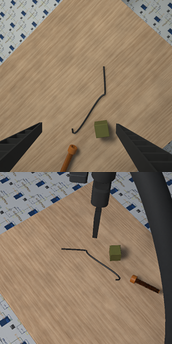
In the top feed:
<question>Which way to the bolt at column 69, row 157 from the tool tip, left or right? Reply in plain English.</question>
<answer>In the photo, the bolt at column 69, row 157 is found to the left of the gripper.</answer>
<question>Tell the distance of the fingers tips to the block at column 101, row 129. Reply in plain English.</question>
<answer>Measured from the fingertips, the block at column 101, row 129 is 7 inches away.</answer>
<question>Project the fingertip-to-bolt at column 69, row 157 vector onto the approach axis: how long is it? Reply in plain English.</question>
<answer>The approach depth from the fingertips to the bolt at column 69, row 157 is about 7 inches.</answer>
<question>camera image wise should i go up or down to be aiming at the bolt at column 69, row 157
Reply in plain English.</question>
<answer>Going by the hand-eye camera, the hand must shift toward the bolt at column 69, row 157 down.</answer>
